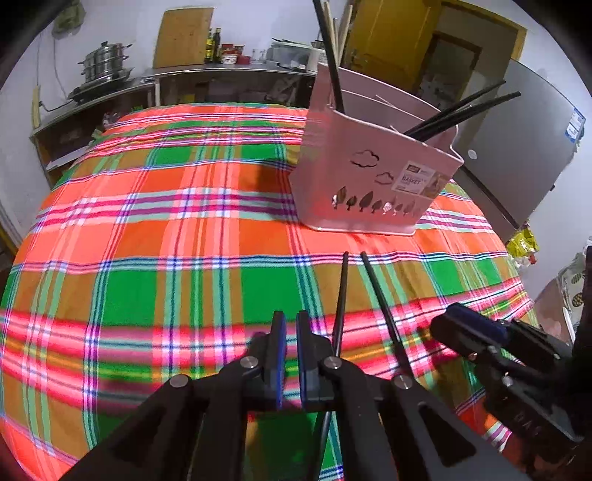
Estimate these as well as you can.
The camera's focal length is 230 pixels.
- What's the distance between the point at (209, 258) and the point at (400, 219) (meters)?
- Estimated: 0.20 meters.
- The point at (176, 372) — depth (meters)?
- The camera is 0.12 meters from the point at (176, 372).
- What's the straight distance from the point at (202, 363) over to the point at (217, 410) (meters)?
- Looks like 0.08 meters.
- Find the real distance, not the image one, between the point at (375, 220) and the point at (477, 217). (Unit: meters)
- Best guess: 0.28 meters.
- How far does the camera sit from the point at (477, 217) (meters)?
- I'd say 0.32 meters.
- Camera-to-point at (375, 220) range (meters)?
- It's about 0.22 meters away.
